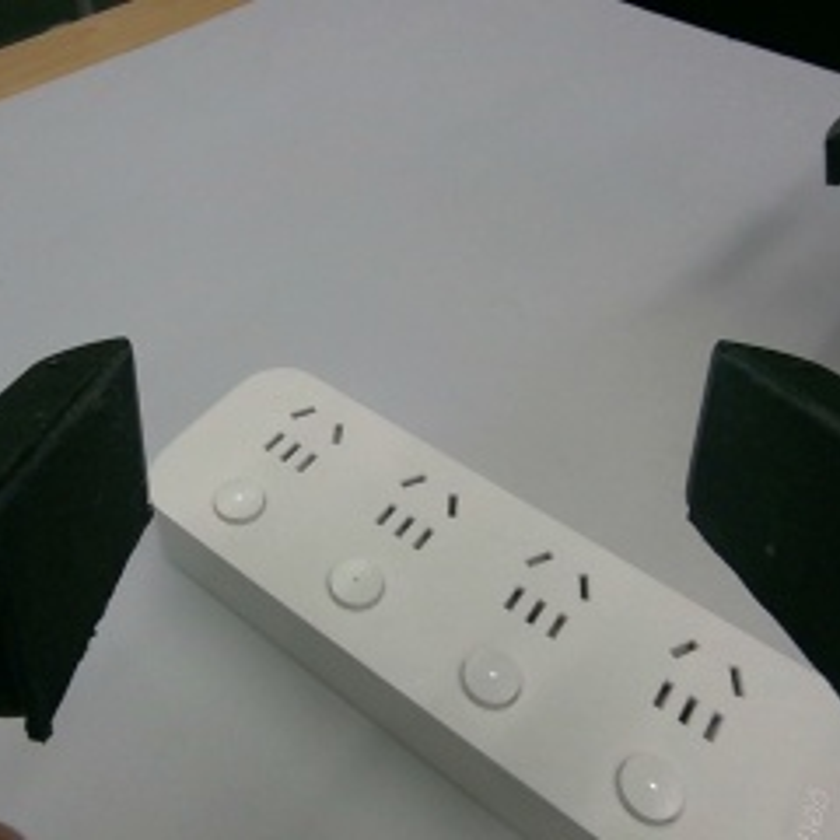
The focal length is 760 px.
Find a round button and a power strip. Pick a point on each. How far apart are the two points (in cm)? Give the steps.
Round button: pixel (649, 785), depth: about 17.1 cm
Power strip: pixel (617, 722), depth: about 18.2 cm
Gap across the image: about 1.1 cm
Depth gap = 18.2 - 17.1 = 1.1 cm
Total distance = sqrt(gap across the image^2 + depth gap^2) = sqrt(1.1^2 + 1.1^2) = 1.6 cm
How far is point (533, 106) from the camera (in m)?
0.422
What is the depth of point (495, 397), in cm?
28.7
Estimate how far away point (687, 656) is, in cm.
19.2
